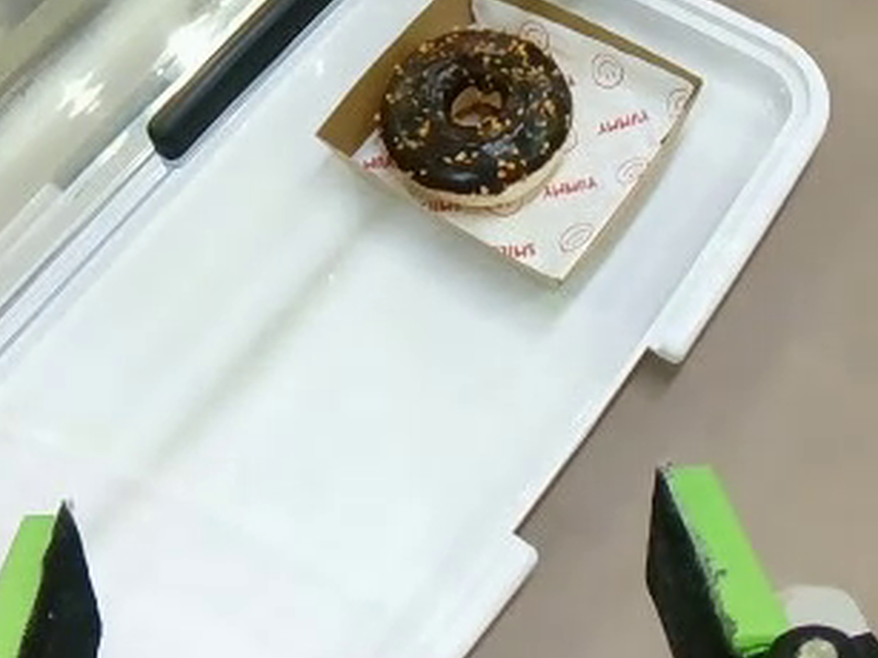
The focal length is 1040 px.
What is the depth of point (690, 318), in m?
0.424
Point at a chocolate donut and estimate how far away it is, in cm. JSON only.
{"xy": [476, 110], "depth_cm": 49.5}
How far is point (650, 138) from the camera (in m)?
0.487
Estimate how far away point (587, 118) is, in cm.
50.1
